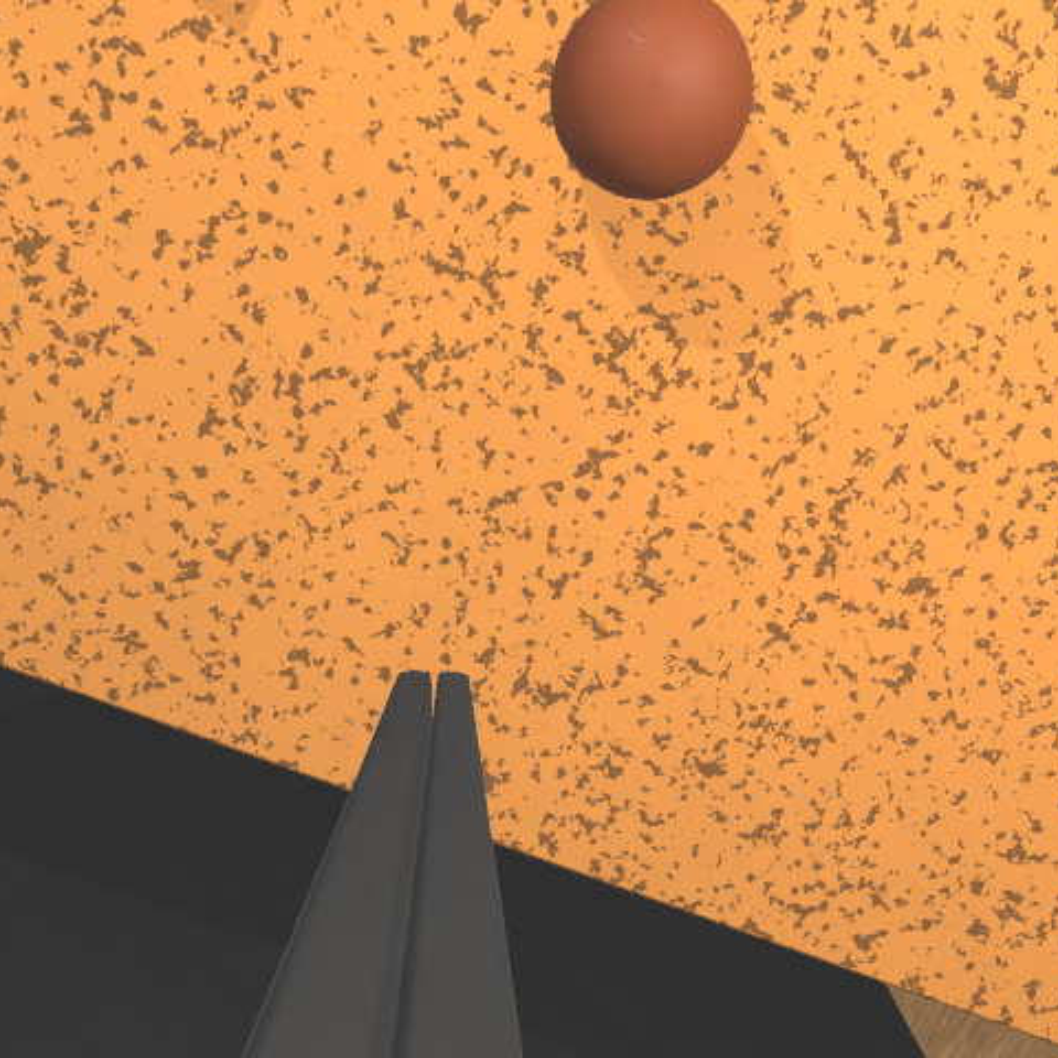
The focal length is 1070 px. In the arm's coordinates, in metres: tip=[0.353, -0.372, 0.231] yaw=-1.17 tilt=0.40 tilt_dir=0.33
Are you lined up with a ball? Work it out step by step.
Ball: at (651, 95)
Spot straight below the gripper: (474, 437)
Error right in the picture ≈ 0.045 m
Error up in the picture ≈ 0.098 m
Picture right, in the arm's axes = (cos(yaw), sin(yaw)) = (cos(-1.17), sin(-1.17)) = (0.390, -0.921)
Picture up, in the arm's axes = (-sin(yaw), cos(yaw)) = (0.921, 0.390)
Move = error right × picture right + error up × picture up = 0.045 × (0.390, -0.921) + 0.098 × (0.921, 0.390) = (0.108, -0.003) m
New position = tip + move = (0.353, -0.372) + (0.108, -0.003) = (0.461, -0.375) m
Length of the move = √(0.108² + (-0.003)²) = 0.108 m
Lined up (within 0.02 m)? 0.108 ≥ 0.02, so no
